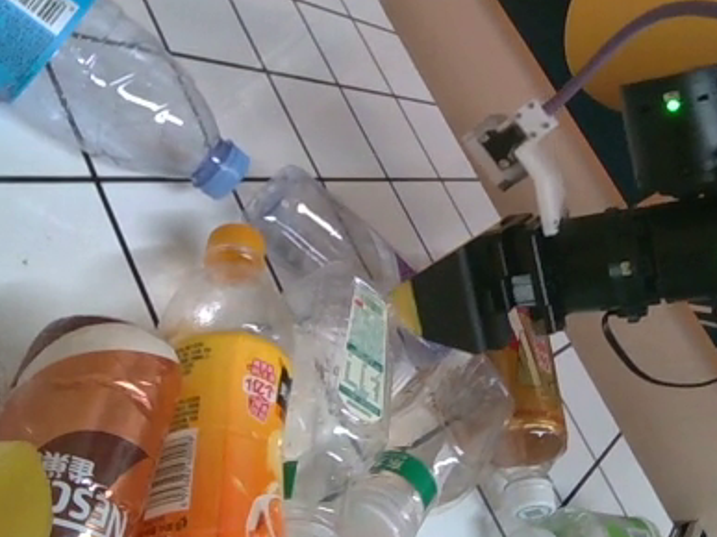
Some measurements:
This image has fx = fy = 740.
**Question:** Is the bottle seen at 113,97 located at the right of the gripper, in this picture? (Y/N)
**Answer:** N.

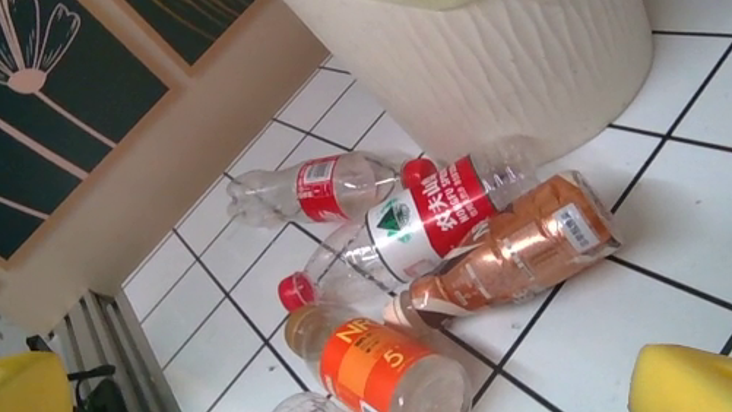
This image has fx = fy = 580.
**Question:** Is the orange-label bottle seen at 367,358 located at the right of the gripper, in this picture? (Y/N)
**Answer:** Y.

